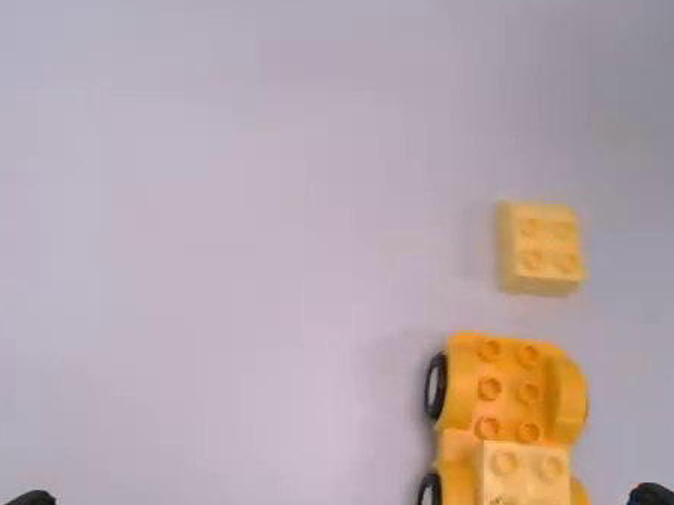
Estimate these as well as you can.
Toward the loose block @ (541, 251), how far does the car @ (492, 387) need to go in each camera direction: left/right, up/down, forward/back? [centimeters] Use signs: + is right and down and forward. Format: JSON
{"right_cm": 3.1, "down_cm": -5.7, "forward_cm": 3.3}
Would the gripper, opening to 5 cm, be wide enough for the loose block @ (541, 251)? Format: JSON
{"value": true}
